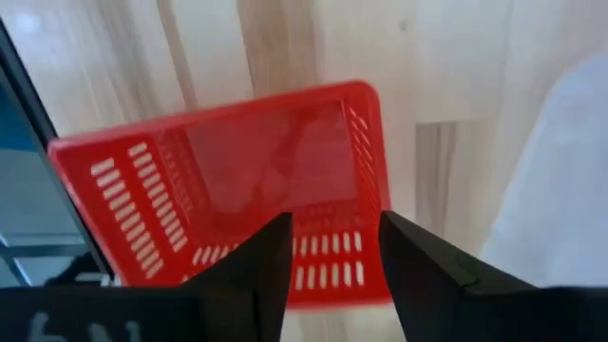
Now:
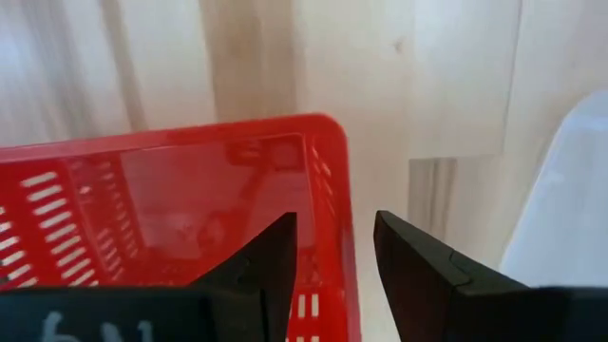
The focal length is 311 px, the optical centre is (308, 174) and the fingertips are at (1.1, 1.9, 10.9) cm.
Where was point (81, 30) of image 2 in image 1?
[143, 28]
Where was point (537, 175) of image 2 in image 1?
[528, 138]
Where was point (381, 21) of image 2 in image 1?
[388, 4]
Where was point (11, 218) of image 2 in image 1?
[124, 181]
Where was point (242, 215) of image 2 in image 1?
[287, 170]
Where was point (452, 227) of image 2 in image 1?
[453, 183]
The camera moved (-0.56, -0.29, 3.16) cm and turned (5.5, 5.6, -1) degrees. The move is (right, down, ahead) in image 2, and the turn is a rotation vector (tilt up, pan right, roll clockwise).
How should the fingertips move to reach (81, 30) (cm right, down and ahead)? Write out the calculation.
Same point in image 1: (143, 28)
Lens distortion: small
Without the rotation = (143, 28) rotated by (-5.5, -5.6, 1) degrees = (112, 53)
Disparity in x = 112 - 81 = 31 px
Pixels from centre = 112 - 308 = -196 px
Depth = (focal length × move right - pixels from centre × move ahead) / disparity = (311 × (-0.56) - (-196) × 3.16) / 31 = (-174.16 - (-619.36)) / 31 = 445.2 / 31 = 14.4 cm
Right of the camera ≈ -10.7 cm
Down from the camera ≈ -6.8 cm
Offset = (right, down, depth) - fingertips = (-10.7, -6.8, 14.4) - (1.1, 1.9, 10.9) = (-11.8, -8.7, 3.5) cm
Between the fingers? no
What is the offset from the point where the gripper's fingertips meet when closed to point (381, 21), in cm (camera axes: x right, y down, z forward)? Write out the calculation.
Same point in image 1: (388, 4)
Lens distortion: small
Without the rotation = (388, 4) rotated by (-5.5, -5.6, 1) degrees = (356, 45)
Disparity in x = 356 - 381 = -25 px
Pixels from centre = 356 - 308 = 48 px
Depth = (focal length × move right - pixels from centre × move ahead) / disparity = (311 × (-0.56) - 48 × 3.16) / (-25) = (-174.16 - 151.68) / (-25) = -325.84 / (-25) = 13.0 cm
Right of the camera = (x - centre x) × depth / focal length = (381 - 308) × 13.0 / 311 = 3.1 cm
Down from the camera = (y - centre y) × depth / focal length = (21 - 174) × 13.0 / 311 = -6.4 cm
Offset = (right, down, depth) - fingertips = (3.1, -6.4, 13.0) - (1.1, 1.9, 10.9) = (2.0, -8.3, 2.1) cm
Between the fingers? no
